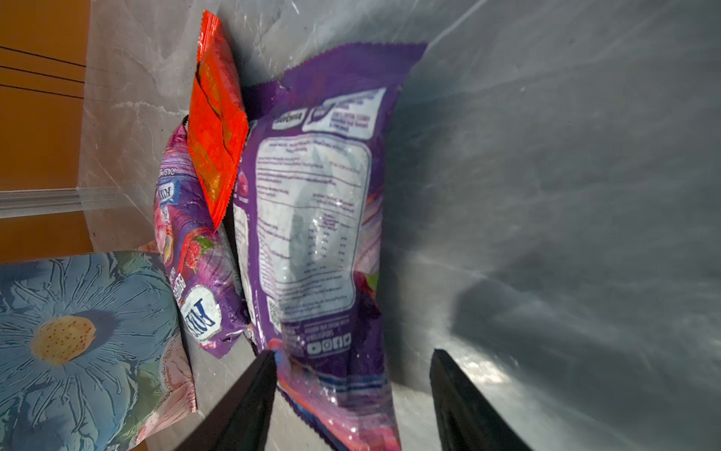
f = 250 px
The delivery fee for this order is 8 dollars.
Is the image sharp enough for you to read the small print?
No, the picture is somewhat soft, so most of the small print can't be read clearly.
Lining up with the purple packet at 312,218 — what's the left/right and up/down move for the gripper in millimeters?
left 12, up 49
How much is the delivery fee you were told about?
The delivery fee is 8 dollars.
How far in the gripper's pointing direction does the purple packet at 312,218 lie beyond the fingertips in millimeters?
15
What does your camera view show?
I see two purple packets and a small orange-red sachet on a grey surface, with a blue floral item to the left and my two dark gripper fingers at the bottom.
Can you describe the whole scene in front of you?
A large purple packet with a white panel of text lies on a grey, marble-like surface, with another purple packet and a shiny orange-red sachet beside it. On the left is something with a blue flower pattern, and an orange-brown area is visible in the upper left. Two dark gripper fingers reach in from the bottom edge.
